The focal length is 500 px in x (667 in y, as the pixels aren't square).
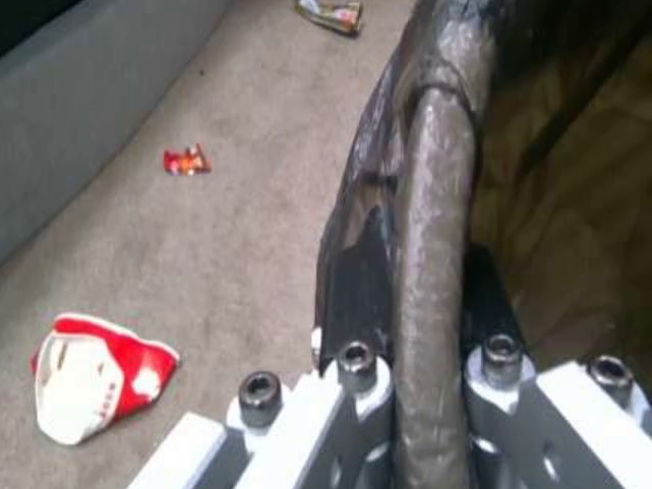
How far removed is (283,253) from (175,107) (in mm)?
378

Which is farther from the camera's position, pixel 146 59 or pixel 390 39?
pixel 390 39

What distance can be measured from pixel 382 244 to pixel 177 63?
0.960 m

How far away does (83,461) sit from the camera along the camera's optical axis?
0.515 m

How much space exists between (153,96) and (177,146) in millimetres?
128

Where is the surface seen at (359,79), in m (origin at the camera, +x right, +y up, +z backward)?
(0.067, 0.249, -0.996)

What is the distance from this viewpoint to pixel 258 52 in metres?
1.055

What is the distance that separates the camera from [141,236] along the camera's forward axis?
73.8 cm

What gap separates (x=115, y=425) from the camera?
538 mm

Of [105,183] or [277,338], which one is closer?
[277,338]

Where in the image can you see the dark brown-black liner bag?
[440, 186]

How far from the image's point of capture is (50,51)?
70.3 centimetres

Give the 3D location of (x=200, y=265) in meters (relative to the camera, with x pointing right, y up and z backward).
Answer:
(-0.169, -0.021, -0.689)

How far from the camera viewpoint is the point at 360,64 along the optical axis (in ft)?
3.403

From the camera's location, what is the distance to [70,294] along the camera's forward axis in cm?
66.0

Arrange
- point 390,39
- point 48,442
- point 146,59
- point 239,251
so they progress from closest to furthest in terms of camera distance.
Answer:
point 48,442 < point 239,251 < point 146,59 < point 390,39

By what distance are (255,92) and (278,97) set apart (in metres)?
0.046

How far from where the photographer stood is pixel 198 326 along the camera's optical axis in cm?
62.2
